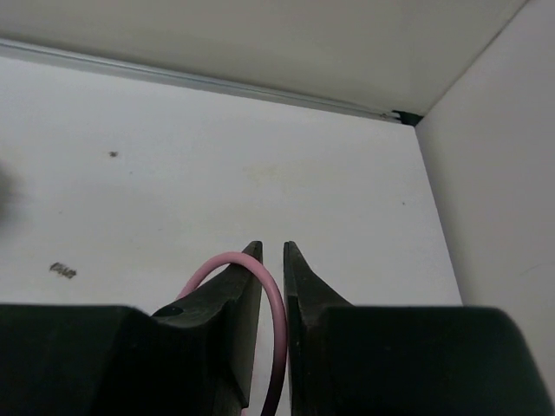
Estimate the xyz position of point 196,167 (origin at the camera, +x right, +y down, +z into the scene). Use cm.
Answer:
(-13.0, -5.5, 49.8)

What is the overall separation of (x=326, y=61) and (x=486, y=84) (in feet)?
0.853

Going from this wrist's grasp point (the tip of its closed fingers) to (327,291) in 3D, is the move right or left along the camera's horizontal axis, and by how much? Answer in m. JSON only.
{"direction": "right", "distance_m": 0.017}

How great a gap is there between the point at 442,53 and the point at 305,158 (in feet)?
0.942

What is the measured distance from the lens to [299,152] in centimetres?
56.5

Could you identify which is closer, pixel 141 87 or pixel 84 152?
pixel 84 152

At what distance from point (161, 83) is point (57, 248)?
0.303 meters

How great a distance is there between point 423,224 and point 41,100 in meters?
0.613

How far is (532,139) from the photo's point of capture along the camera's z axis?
456 millimetres

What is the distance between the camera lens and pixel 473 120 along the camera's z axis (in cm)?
56.1

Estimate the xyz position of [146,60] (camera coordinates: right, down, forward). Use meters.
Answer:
(-0.233, -0.243, 0.565)

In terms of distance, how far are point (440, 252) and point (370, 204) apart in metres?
0.140

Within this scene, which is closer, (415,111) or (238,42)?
(238,42)

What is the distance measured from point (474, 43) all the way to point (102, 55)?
1.987 feet

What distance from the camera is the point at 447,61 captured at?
22.62 inches

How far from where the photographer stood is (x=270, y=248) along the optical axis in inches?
18.67

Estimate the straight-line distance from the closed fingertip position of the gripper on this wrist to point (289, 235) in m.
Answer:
0.344

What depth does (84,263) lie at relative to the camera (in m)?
0.399

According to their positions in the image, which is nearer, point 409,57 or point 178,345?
point 178,345

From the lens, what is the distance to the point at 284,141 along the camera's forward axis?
0.567 meters

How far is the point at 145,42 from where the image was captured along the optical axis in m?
0.536

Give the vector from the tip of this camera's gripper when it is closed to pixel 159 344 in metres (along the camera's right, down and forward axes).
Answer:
(-0.010, -0.002, -0.108)

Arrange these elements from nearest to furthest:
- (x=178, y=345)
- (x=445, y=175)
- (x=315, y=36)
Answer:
1. (x=178, y=345)
2. (x=315, y=36)
3. (x=445, y=175)

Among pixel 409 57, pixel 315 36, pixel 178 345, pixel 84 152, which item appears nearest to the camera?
pixel 178 345

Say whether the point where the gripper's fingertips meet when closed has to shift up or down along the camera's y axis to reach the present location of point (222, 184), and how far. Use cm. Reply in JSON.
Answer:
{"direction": "up", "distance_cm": 5.0}

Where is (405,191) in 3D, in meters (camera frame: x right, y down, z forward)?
(0.210, -0.025, 0.594)

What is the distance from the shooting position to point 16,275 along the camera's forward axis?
0.374 meters
